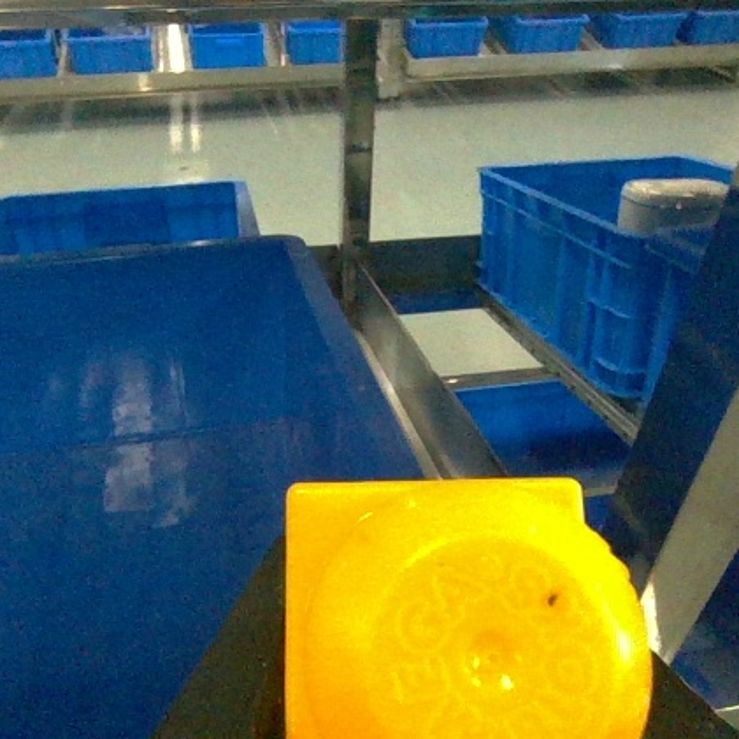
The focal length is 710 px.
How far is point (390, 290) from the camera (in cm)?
105.4
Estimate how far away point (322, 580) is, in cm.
7.2
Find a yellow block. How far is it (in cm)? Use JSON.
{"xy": [466, 657], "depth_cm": 6.1}
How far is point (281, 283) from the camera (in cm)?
56.2
